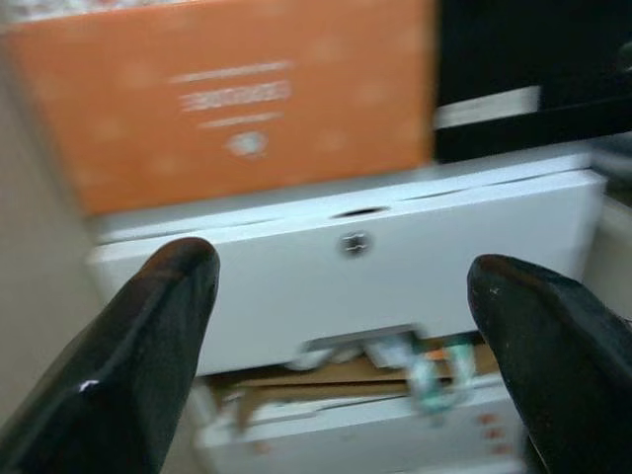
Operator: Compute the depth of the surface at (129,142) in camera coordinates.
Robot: 0.299 m
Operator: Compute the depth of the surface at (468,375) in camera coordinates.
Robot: 0.451 m
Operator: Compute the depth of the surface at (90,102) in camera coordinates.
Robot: 0.283 m
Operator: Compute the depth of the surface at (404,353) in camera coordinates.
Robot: 0.430 m
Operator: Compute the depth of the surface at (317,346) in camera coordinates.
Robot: 0.398 m
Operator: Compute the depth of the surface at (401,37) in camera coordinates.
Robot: 0.270 m
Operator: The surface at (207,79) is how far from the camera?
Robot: 0.279 m
